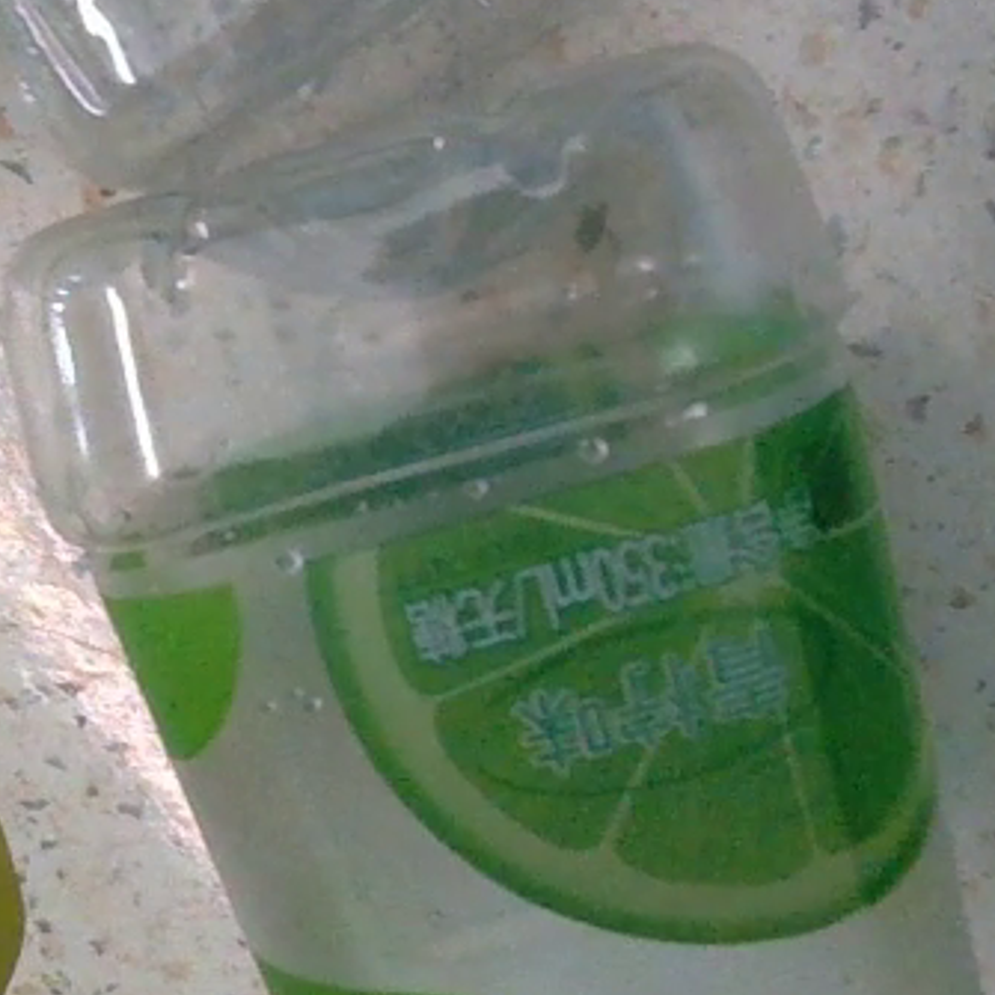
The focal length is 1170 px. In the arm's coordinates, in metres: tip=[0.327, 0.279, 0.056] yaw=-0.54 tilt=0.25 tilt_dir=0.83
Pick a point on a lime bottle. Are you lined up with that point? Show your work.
Lime bottle: pixel (610, 720)
Where the gripper would land: (586, 865)
Offset right in the picture ~ 0.001 m
Offset up in the picture ~ 0.019 m
Picture right, in the arm's axes = (cos(yaw), sin(yaw)) = (cos(-0.54), sin(-0.54)) = (0.858, -0.514)
Picture up, in the arm's axes = (-sin(yaw), cos(yaw)) = (0.514, 0.858)
Move = offset right * picture right + offset up * picture up = 0.001 * (0.858, -0.514) + 0.019 * (0.514, 0.858) = (0.011, 0.016) m
Target = tip + move = (0.327, 0.279) + (0.011, 0.016) = (0.338, 0.295) m
Distance to move = sqrt(0.011**2 + 0.016**2) = 0.019 m
Lined up (within 0.02 m)? 0.019 < 0.02, so yes
